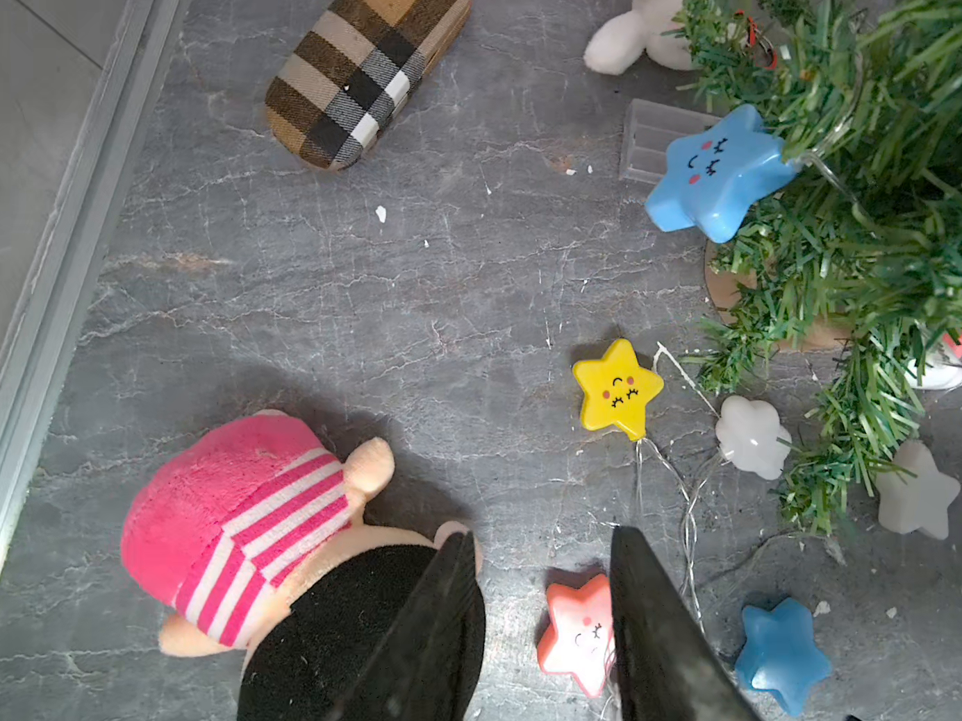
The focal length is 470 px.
Input: Which way should you move, and how far in each direction, so you point directly at the light-blue star in inches? No need to be exact.
Output: right: 3 inches / up: 2 inches
Input: How far forward until the jaws are level with the light-blue star in inches? No need to be exact.
Output: 5 inches
Input: Work out how much the end effector should move sideways and vertically to point at the white plush rabbit. Use inches. No need to be exact.
Output: right: 3 inches / up: 4 inches
